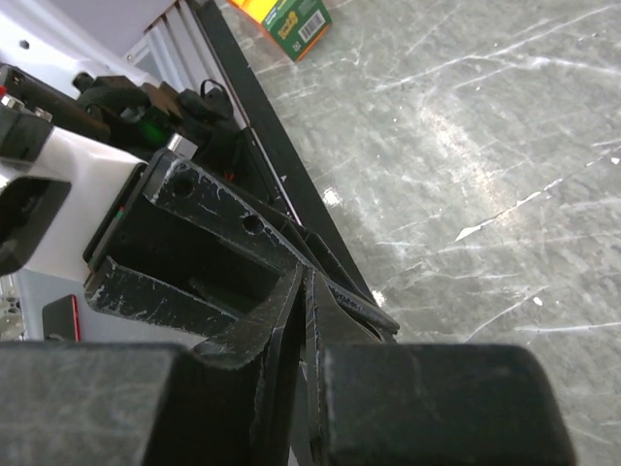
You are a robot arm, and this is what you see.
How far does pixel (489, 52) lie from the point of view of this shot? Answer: 0.398 m from the camera.
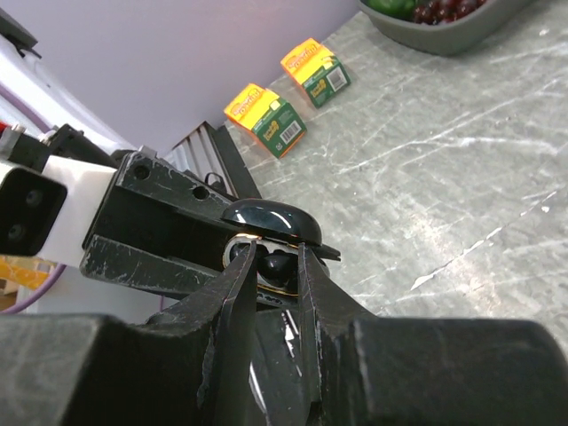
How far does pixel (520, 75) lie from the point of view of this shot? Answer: 0.429 m from the camera.
